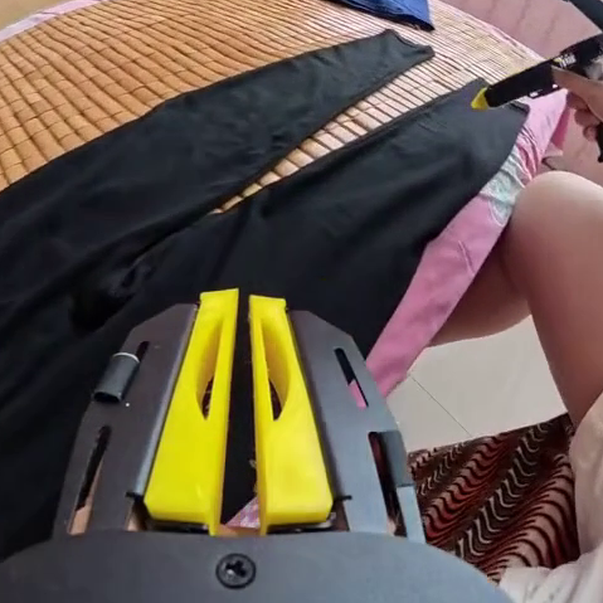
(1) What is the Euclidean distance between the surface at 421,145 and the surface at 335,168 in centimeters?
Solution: 13.8
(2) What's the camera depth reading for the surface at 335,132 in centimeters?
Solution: 40.2
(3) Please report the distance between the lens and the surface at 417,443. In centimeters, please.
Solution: 80.8
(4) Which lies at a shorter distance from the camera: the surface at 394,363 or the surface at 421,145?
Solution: surface at 394,363
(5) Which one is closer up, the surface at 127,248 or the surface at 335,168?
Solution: surface at 127,248
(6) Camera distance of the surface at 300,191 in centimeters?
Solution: 33.3
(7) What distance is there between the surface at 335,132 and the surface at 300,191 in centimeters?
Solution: 12.8
